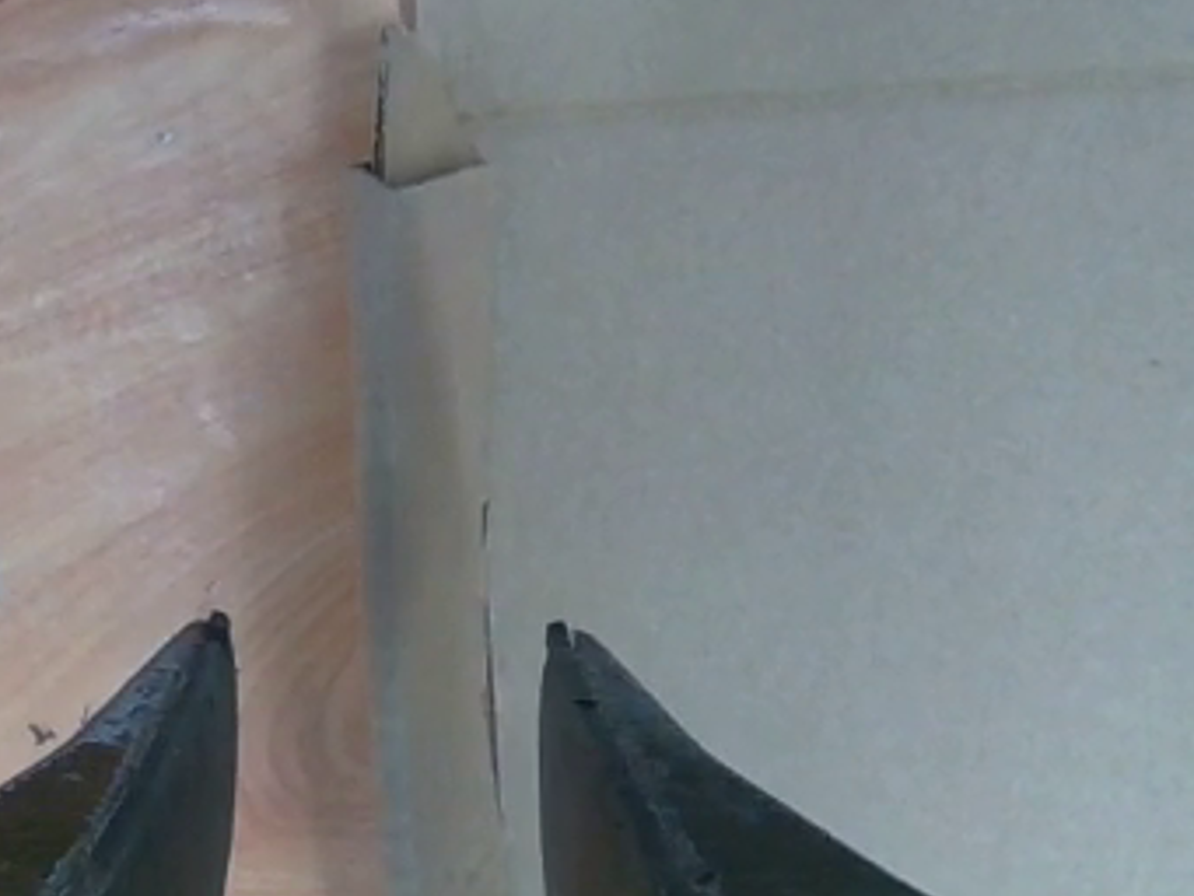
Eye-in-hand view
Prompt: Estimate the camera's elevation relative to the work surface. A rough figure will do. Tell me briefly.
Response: The camera is 176 mm above the work surface.

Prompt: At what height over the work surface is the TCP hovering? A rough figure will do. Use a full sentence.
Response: The tool tip's height over the work surface is 38 mm.

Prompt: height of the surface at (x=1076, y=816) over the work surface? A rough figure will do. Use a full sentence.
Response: Measured up from the work surface, the surface at (x=1076, y=816) is at 0 mm.

